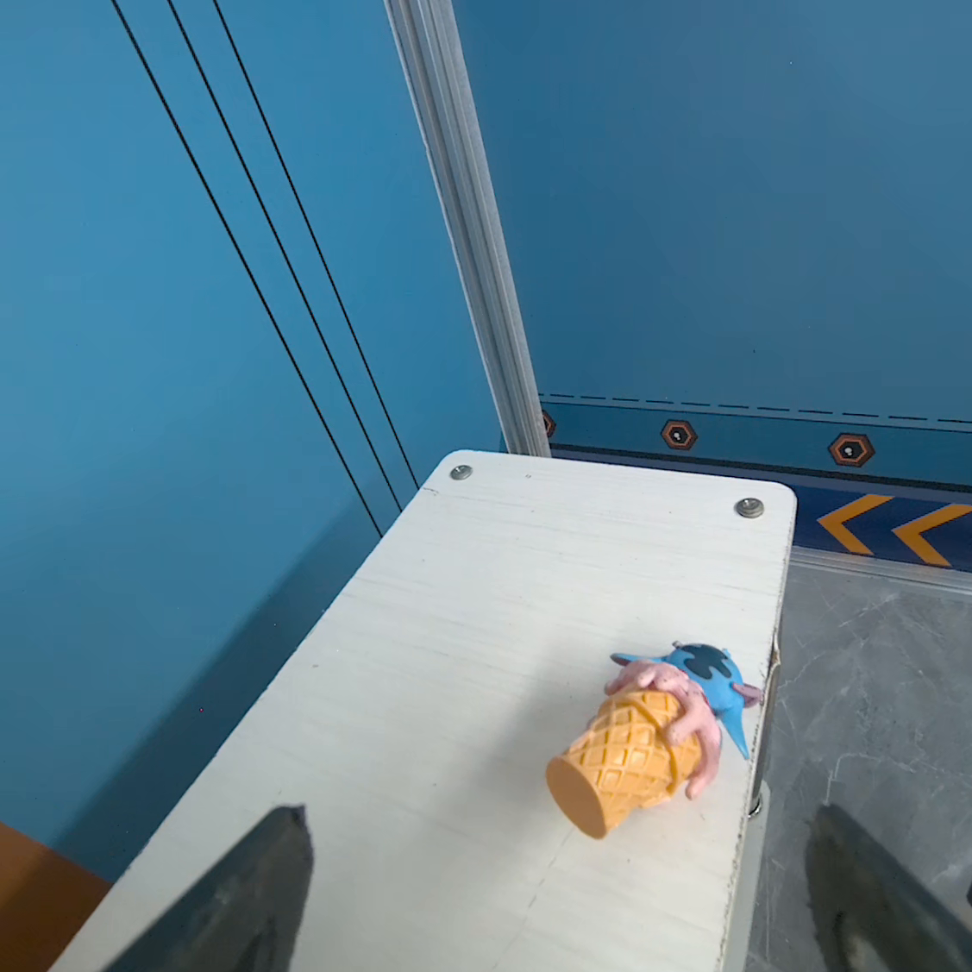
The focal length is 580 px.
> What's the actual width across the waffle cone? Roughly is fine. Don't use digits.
One inch
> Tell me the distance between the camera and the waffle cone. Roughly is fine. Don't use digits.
Six inches
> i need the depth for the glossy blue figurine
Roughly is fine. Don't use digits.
Seven inches
